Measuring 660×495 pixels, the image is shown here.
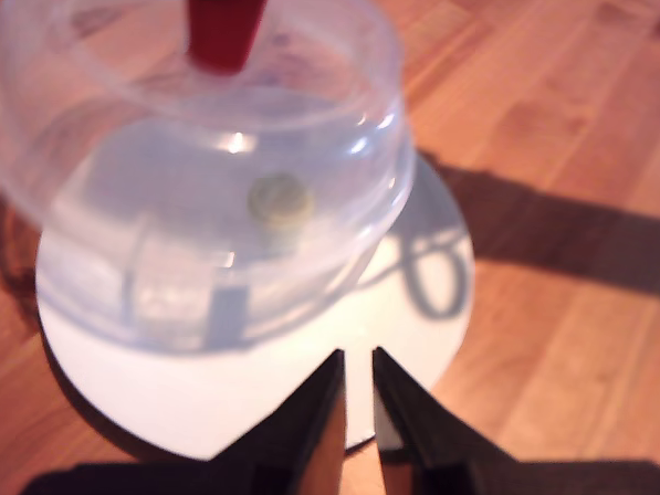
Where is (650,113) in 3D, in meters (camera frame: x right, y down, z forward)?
(0.228, -0.096, 0.353)

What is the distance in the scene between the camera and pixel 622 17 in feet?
1.349

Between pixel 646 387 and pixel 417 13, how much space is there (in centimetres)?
29.6

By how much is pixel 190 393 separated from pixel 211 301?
45mm

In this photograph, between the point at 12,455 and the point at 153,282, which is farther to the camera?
the point at 153,282

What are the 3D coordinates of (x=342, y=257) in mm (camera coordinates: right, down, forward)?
(6, 5, 255)

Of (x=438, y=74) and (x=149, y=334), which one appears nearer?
(x=149, y=334)

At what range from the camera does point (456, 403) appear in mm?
231

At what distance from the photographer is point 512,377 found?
240 mm

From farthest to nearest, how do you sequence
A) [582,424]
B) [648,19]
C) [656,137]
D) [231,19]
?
[648,19] > [656,137] > [582,424] > [231,19]

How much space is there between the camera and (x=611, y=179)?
316 mm

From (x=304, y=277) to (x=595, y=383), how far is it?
0.502ft

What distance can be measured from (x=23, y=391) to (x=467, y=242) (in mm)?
215

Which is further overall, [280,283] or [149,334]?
[280,283]

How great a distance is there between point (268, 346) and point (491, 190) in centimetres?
16.5

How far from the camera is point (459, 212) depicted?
0.946 feet

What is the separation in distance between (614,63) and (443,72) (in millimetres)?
140

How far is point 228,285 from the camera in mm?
241

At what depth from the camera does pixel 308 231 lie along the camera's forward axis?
0.258m

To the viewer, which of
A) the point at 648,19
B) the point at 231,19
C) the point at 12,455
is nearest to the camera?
the point at 231,19

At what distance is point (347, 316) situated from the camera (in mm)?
241

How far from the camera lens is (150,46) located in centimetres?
32.9

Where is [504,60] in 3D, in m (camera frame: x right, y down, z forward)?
(0.127, -0.137, 0.365)
